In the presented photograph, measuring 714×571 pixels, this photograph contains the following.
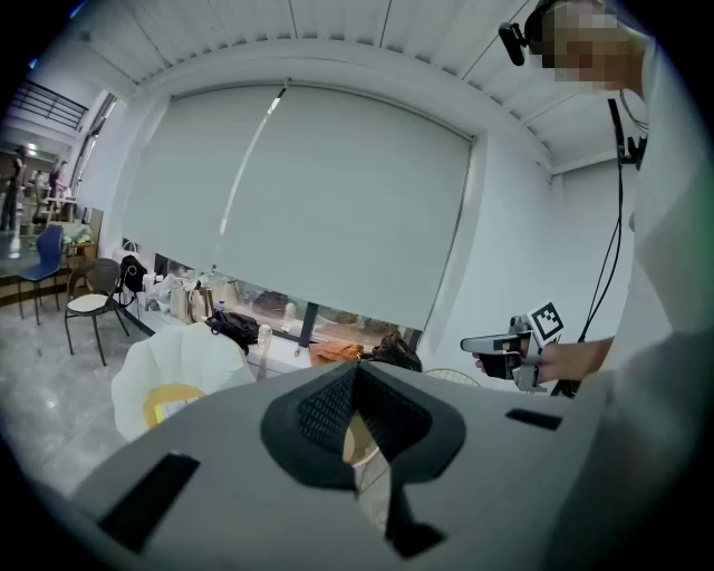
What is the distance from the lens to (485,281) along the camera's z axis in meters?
0.86

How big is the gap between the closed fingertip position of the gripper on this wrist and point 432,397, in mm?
53

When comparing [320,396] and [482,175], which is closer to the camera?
[320,396]

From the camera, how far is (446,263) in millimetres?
1217

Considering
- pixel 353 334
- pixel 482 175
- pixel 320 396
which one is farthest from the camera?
pixel 353 334

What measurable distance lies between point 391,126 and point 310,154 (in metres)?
0.68

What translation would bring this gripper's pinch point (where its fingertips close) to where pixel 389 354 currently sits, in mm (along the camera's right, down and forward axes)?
(209, 419, 943)

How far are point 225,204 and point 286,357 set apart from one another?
48.31 inches

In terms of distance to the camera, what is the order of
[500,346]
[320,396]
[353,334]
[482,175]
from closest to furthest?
[320,396] → [500,346] → [482,175] → [353,334]

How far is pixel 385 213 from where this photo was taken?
3.707ft

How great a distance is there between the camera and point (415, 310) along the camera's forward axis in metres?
1.24

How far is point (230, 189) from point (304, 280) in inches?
36.82

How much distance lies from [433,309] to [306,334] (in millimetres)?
1017

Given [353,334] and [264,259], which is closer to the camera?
[264,259]

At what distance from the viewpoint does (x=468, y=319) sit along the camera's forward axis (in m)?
0.92

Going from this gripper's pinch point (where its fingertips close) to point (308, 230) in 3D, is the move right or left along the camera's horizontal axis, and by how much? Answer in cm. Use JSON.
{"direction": "left", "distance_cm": 33.9}

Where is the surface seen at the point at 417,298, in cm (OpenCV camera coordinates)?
(46.0, 11.9, 123.1)

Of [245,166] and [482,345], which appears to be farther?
[245,166]

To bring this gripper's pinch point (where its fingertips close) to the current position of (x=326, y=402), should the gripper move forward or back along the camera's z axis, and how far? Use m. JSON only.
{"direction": "back", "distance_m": 0.036}

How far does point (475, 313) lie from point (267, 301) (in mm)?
1805

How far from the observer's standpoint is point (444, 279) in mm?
1234

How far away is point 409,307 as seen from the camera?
123.4cm

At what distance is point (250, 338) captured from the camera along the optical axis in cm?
100.8

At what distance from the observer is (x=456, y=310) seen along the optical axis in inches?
40.64

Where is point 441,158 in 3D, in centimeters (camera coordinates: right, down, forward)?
(68.4, -100.6, 110.6)

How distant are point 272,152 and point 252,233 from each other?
25.53 inches

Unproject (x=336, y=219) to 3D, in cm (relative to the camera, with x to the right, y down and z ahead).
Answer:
(-14.0, -43.5, 110.9)
